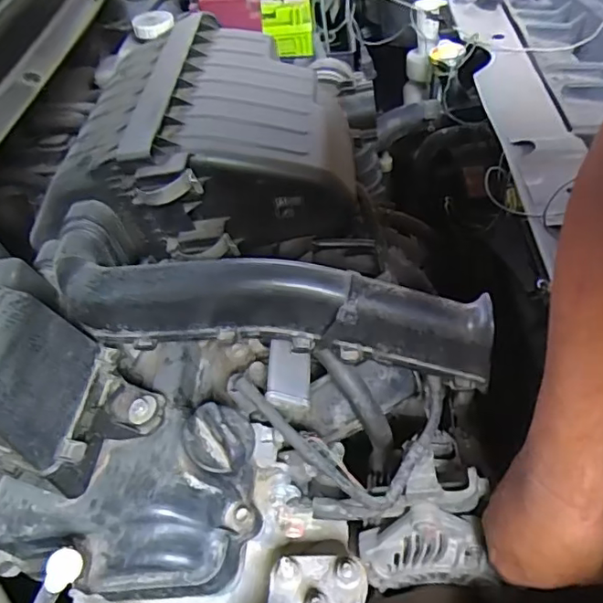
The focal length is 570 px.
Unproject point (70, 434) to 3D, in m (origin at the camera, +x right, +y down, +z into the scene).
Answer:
(-0.140, 0.081, 0.346)

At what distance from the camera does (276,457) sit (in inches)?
17.08

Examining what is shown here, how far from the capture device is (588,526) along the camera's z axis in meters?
0.328

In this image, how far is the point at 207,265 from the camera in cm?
37.7

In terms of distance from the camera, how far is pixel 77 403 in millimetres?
357

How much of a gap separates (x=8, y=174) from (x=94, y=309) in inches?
11.59

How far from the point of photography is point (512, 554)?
0.365 metres

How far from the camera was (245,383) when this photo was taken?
430 millimetres

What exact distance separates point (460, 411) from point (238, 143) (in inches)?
11.92

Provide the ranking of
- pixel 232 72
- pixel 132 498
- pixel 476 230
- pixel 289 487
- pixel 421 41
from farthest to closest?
1. pixel 421 41
2. pixel 476 230
3. pixel 232 72
4. pixel 289 487
5. pixel 132 498

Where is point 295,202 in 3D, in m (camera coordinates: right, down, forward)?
(-0.005, -0.077, 0.439)

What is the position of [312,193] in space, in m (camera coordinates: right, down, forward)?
(0.009, -0.083, 0.434)

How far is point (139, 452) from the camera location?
38.8 cm

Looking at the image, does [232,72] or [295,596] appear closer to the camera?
[295,596]

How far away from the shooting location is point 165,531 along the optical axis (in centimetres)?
35.8

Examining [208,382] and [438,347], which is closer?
[438,347]

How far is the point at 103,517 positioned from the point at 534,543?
27.2cm

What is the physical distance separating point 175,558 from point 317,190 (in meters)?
0.273

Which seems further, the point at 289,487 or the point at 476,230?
the point at 476,230

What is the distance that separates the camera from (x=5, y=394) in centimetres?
30.3

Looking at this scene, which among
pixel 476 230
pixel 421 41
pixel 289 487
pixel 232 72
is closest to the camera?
pixel 289 487

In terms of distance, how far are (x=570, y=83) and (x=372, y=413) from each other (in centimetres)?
47.8

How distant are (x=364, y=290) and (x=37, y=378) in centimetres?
20.5
